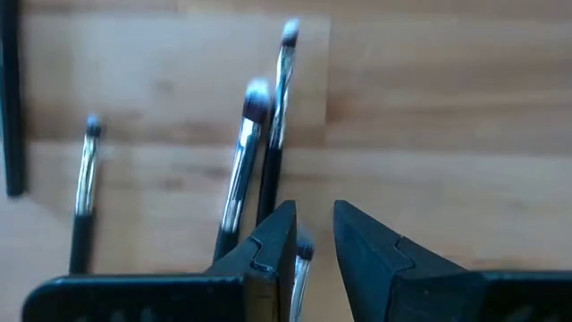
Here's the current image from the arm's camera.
Reaching the thin brush seen at 80,256 means the fingers travel 10.6 centimetres to the left, 3.0 centimetres down and 1.0 centimetres forward.
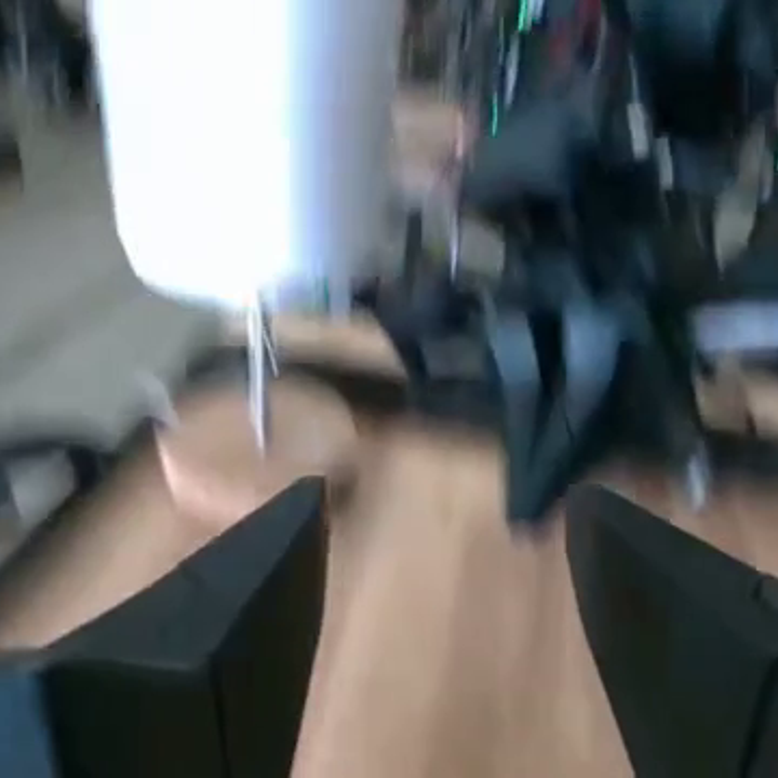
Reaching the tall white cylinder seen at 247,85 means the fingers travel 8.3 centimetres to the left, 8.1 centimetres up and 26.3 centimetres forward.
